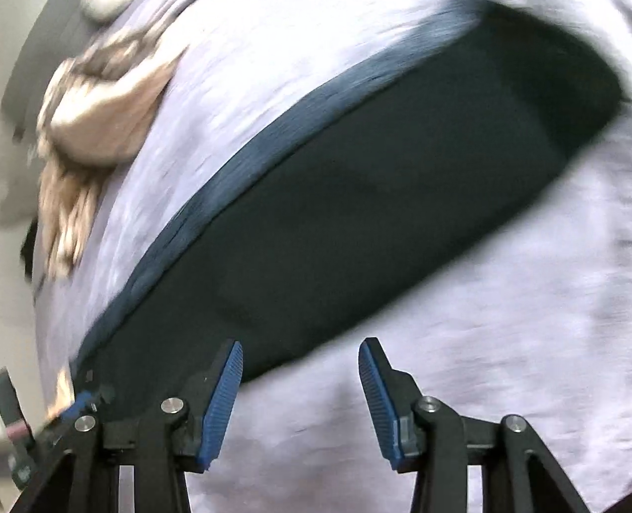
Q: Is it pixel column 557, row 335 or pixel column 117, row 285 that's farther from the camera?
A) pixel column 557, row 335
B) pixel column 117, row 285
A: B
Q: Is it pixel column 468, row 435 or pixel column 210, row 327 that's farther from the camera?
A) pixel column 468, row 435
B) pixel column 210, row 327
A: B
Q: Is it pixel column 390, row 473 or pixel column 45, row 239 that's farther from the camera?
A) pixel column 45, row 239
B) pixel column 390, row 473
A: A
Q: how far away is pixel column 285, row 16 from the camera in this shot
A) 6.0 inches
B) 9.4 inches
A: B
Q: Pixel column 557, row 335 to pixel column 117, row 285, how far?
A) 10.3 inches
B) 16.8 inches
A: B
